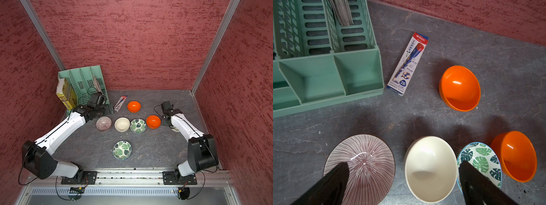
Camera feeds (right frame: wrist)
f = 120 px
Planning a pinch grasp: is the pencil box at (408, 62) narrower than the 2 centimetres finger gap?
No.
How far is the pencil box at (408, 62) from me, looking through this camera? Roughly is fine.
The depth is 32 centimetres.
